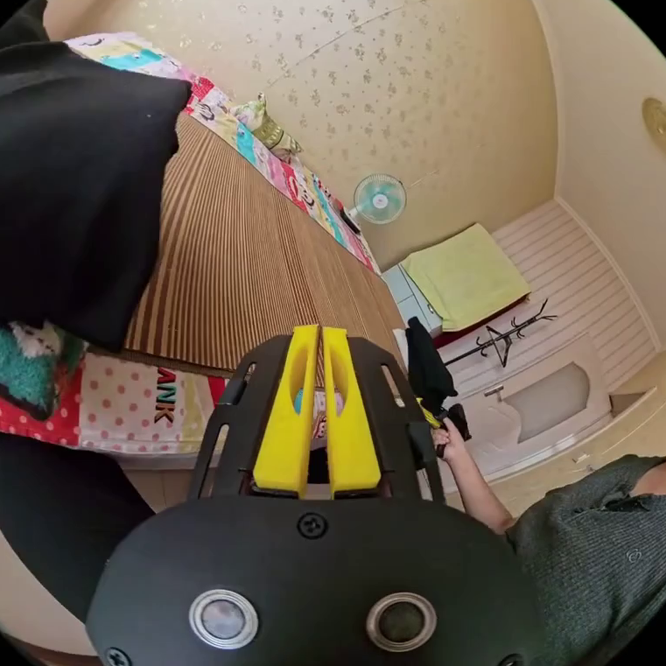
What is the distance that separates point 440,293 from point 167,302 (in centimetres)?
294.5

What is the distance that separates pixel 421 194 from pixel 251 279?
2536 millimetres

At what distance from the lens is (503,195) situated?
8.104ft

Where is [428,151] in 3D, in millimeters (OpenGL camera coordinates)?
(930, 1725, -1902)

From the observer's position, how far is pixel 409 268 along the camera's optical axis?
3056 mm

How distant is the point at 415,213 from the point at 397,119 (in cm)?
117.3

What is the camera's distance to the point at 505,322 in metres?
2.64

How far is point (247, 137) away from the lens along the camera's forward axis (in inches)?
43.19

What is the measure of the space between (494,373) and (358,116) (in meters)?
2.98

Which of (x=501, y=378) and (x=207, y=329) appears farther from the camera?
(x=501, y=378)

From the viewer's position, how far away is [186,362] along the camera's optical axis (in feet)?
1.11

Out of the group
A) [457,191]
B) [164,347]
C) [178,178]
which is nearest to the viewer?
[164,347]

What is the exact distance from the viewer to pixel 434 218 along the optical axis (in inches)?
106.25

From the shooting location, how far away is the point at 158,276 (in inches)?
14.12

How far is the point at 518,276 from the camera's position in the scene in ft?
8.07

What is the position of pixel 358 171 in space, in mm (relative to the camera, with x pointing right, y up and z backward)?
(246, 1473, -1991)

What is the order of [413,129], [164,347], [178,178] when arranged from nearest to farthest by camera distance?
[164,347], [178,178], [413,129]

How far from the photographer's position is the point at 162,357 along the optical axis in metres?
0.31

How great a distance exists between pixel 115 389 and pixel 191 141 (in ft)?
2.82

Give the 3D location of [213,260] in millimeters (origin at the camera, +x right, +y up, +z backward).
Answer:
(-263, 162, -498)

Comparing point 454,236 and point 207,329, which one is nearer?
point 207,329

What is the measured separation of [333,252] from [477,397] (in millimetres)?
2539

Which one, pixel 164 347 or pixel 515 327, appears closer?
pixel 164 347
